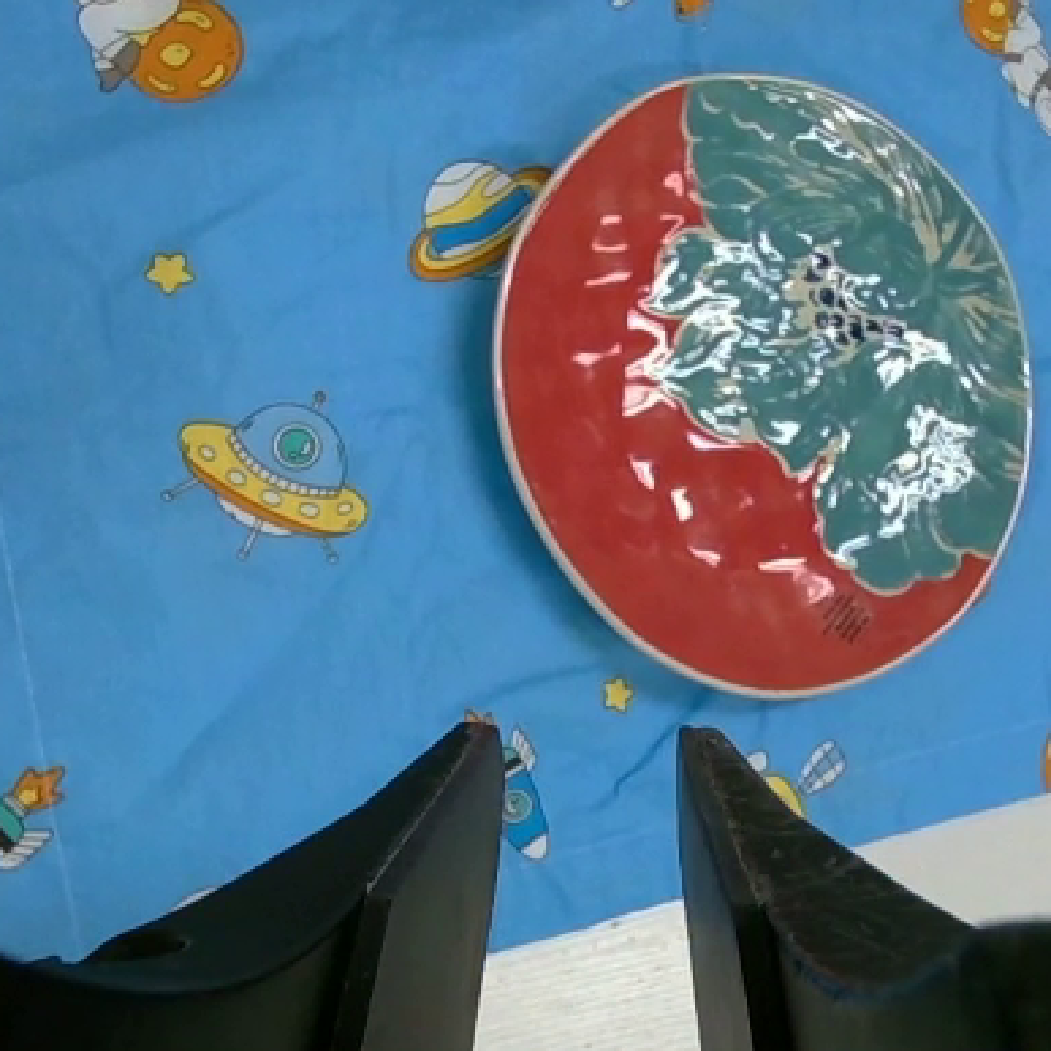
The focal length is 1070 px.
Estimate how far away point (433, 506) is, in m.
0.345
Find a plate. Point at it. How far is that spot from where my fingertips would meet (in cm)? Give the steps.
Where the fingertips would meet: at (582, 745), depth: about 14.9 cm
Plate: at (764, 408), depth: about 38.2 cm
Forward = object depth - fingertip depth = 38.2 - 14.9 = 23.3 cm
Right of the fingertips: about 5.6 cm
Down from the fingertips: about -9.5 cm
Total distance = sqrt(forward^2 + right^2 + down^2) = sqrt(23.3^2 + 5.6^2 + (-9.5)^2) = 25.8 cm
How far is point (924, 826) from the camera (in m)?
0.427
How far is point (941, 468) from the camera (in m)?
0.405
